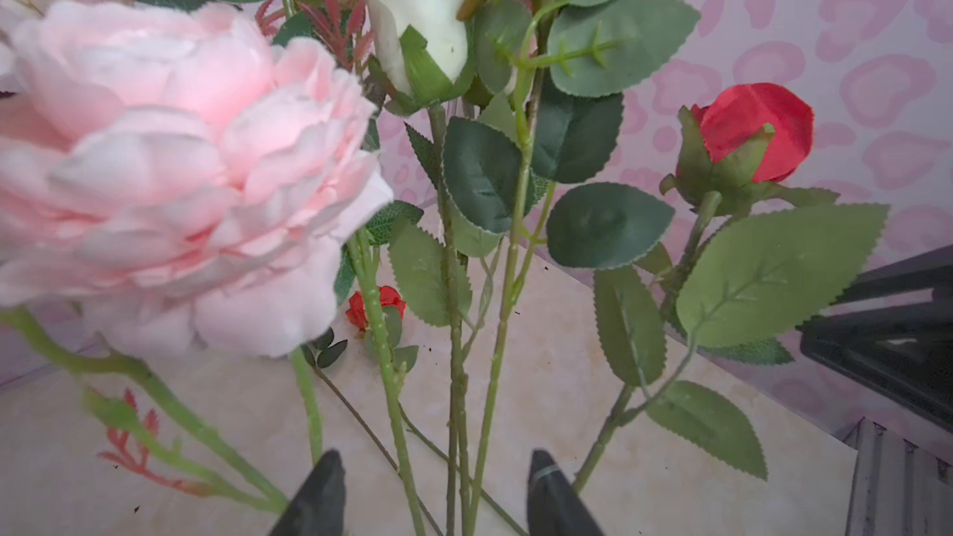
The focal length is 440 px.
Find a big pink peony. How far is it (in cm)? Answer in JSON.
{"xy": [175, 172], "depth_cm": 6.5}
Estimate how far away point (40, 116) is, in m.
0.069
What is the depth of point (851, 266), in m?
0.146
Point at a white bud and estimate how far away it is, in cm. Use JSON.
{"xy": [418, 8], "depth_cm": 15.2}
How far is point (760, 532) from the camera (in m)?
0.445
